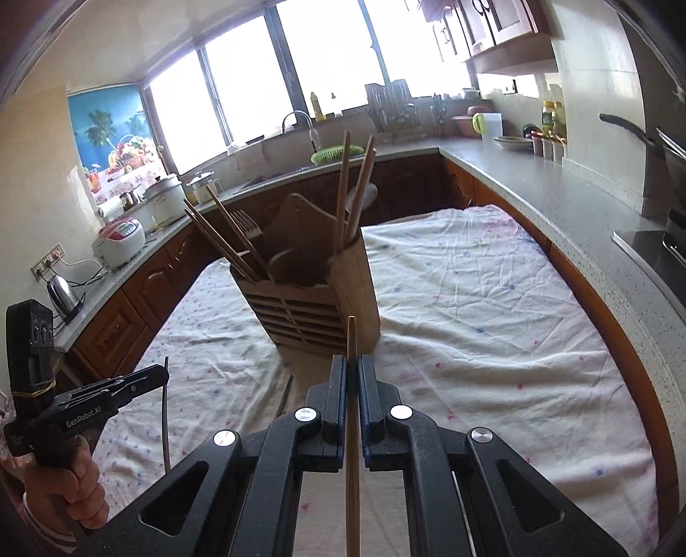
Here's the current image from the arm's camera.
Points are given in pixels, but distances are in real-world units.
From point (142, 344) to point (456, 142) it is 171.6 cm.
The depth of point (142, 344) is 88.8 cm.
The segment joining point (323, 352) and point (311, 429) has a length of 23.2 cm.
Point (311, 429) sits 6.7 cm from the camera.
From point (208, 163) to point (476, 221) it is 198.6 cm.
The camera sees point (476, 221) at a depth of 46.0 cm.
